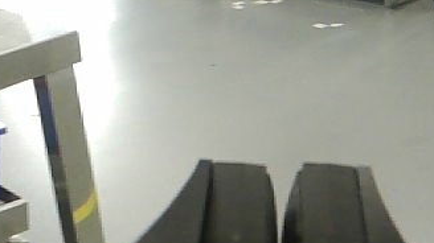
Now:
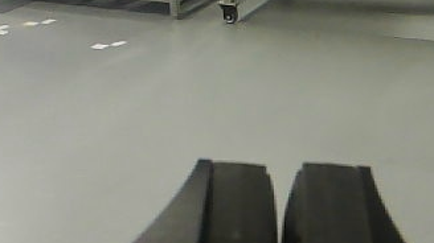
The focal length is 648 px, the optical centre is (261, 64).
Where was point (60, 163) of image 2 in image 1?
[288, 114]
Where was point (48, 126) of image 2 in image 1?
[277, 85]
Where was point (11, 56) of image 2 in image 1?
[245, 26]
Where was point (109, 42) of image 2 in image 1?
[328, 23]
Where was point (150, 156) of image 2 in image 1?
[365, 119]
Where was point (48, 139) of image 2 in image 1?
[277, 95]
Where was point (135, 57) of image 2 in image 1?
[352, 38]
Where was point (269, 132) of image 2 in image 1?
out of view
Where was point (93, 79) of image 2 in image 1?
[314, 52]
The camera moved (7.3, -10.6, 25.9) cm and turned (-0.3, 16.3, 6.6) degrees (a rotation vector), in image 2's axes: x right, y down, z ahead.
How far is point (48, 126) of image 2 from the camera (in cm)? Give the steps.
In image 1: (277, 85)
Lens distortion: small
With the camera's turn undone = (277, 85) rotated by (0.3, -16.3, -6.6) degrees = (91, 91)
Shift in x = 91 − 48 = 43 px
Pixels from centre = 91 − 261 = -170 px
Depth = (focal length × move right − pixels from centre × move ahead) / shift = (648 × 7.3 − (-170) × 25.9) / 43 = (4730.4 − (-4403)) / 43 = 9133.4 / 43 = 212.4 cm
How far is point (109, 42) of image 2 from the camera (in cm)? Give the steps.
In image 1: (328, 23)
Lens distortion: small
With the camera's turn undone = (328, 23) rotated by (0.3, -16.3, -6.6) degrees = (137, 22)
Shift in x = 137 − 109 = 28 px
Pixels from centre = 137 − 261 = -124 px
Depth = (focal length × move right − pixels from centre × move ahead) / shift = (648 × 7.3 − (-124) × 25.9) / 28 = (4730.4 − (-3211.6)) / 28 = 7942 / 28 = 283.6 cm
